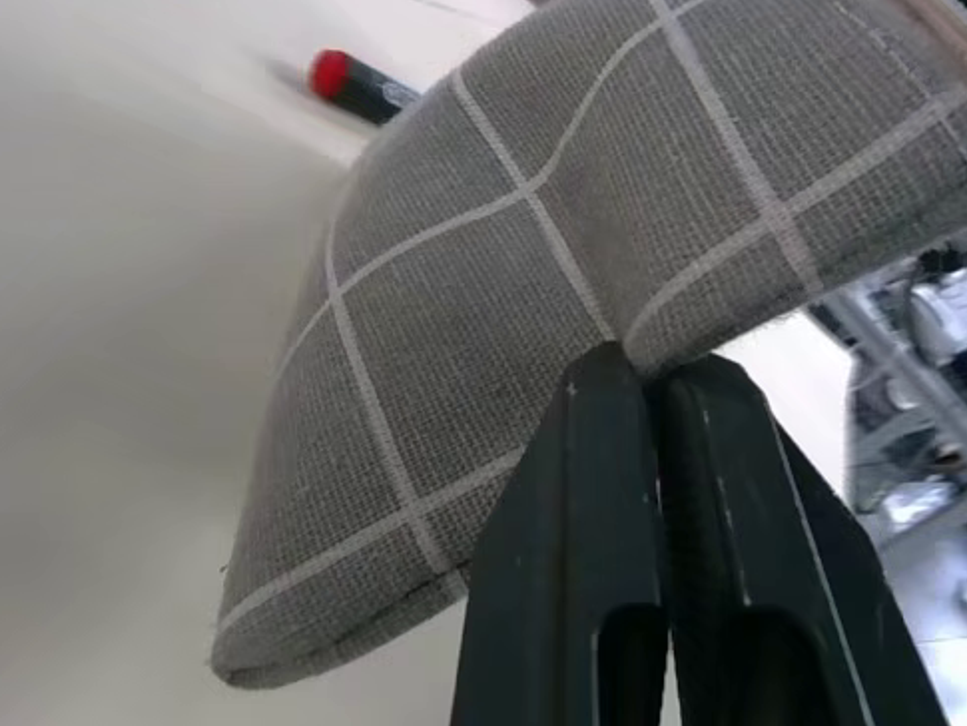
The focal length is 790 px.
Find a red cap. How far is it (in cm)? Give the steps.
Position in the image: (329, 70)
Edges: (317, 95), (339, 50)
Span in pixels = √((339 - 317)² + (95 - 50)²) = 50 px
Real span ≈ 2.0 cm
Distance = focal length · real span / span in pixels = 790 · 2.0 / 50 = 31.6 cm
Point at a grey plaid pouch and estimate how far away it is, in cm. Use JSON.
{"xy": [758, 114], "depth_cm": 9.6}
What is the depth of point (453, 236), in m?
0.124
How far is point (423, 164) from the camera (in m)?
0.138
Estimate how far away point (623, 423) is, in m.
0.072
